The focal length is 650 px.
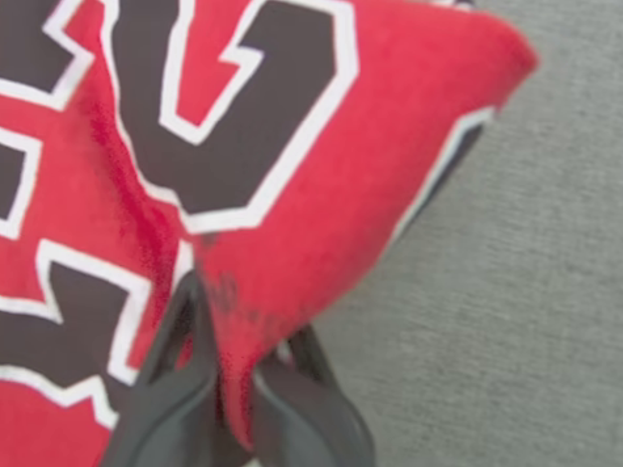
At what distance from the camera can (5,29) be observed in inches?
4.31

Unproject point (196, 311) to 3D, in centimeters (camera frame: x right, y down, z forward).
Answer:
(-1.6, 1.1, 8.9)

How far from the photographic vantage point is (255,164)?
0.085 metres

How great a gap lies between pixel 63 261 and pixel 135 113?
0.087ft

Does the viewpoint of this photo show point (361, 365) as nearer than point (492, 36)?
No

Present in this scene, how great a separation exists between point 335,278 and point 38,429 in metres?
0.061

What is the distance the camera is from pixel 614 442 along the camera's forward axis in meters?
0.195

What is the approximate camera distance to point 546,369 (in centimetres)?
19.9

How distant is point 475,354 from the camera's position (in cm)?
19.9

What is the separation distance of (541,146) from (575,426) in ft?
0.281

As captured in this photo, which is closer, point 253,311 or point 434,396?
point 253,311

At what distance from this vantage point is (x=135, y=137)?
0.314 ft

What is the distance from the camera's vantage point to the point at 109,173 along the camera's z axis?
10.0 cm

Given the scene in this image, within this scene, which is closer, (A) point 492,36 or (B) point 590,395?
(A) point 492,36

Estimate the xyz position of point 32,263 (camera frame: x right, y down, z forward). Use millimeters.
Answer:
(-46, 5, 101)

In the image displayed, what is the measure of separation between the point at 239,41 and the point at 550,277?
0.143 metres

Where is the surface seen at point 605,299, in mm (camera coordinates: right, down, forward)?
(87, 20, 202)

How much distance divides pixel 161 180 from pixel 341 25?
0.033m

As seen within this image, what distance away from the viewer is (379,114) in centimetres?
8.3

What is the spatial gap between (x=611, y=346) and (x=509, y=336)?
0.030m

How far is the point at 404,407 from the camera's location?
7.76 inches
